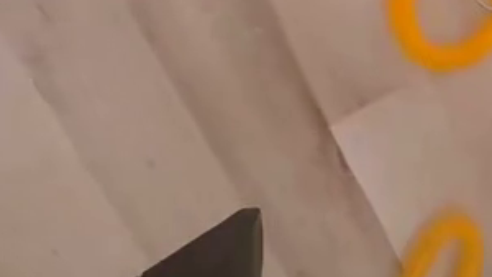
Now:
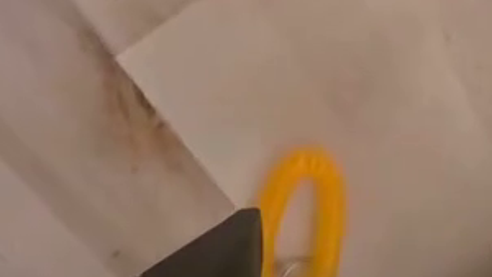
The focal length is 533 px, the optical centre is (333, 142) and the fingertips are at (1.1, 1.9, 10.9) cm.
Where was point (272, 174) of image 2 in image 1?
[428, 231]
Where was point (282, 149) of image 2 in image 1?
[439, 212]
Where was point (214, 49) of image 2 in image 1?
[401, 129]
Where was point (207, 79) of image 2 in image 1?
[392, 151]
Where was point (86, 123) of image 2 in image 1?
[298, 170]
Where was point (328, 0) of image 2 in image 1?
out of view
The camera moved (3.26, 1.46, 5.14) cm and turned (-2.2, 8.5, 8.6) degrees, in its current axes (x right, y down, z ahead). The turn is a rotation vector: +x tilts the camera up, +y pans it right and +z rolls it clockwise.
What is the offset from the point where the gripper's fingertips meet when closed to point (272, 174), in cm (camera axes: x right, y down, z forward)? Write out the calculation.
Same point in image 1: (428, 231)
Lens distortion: small
With the camera's turn undone = (428, 231) rotated by (2.2, -8.5, -8.6) degrees = (358, 200)
Parallax in x = 358 - 272 = 86 px
Pixels from centre = 358 - 333 = 25 px
Depth = (focal length * move right - pixels from centre * move ahead) / parallax = (533 * 3.26 - 25 * 5.14) / 86 = (1737.58 - 128.5) / 86 = 1609.08 / 86 = 18.7 cm
Right of the camera = (x - centre x) * depth / focal length = (272 - 333) * 18.7 / 533 = -2.1 cm
Down from the camera = (y - centre y) * depth / focal length = (174 - 142) * 18.7 / 533 = 1.1 cm
From the fingertips = (right, down, depth) - fingertips = (-2.1, 1.1, 18.7) - (1.1, 1.9, 10.9) = (-3.2, -0.8, 7.8) cm
Between the fingers? no
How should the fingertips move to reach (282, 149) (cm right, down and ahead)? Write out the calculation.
Same point in image 1: (439, 212)
Lens distortion: small
With the camera's turn undone = (439, 212) rotated by (2.2, -8.5, -8.6) degrees = (366, 180)
Parallax in x = 366 - 282 = 84 px
Pixels from centre = 366 - 333 = 33 px
Depth = (focal length * move right - pixels from centre * move ahead) / parallax = (533 * 3.26 - 33 * 5.14) / 84 = (1737.58 - 169.62) / 84 = 1567.96 / 84 = 18.7 cm
Right of the camera = (x - centre x) * depth / focal length = (282 - 333) * 18.7 / 533 = -1.8 cm
Down from the camera = (y - centre y) * depth / focal length = (149 - 142) * 18.7 / 533 = 0.2 cm
From the fingertips = (right, down, depth) - fingertips = (-1.8, 0.2, 18.7) - (1.1, 1.9, 10.9) = (-2.9, -1.7, 7.8) cm
Between the fingers? no
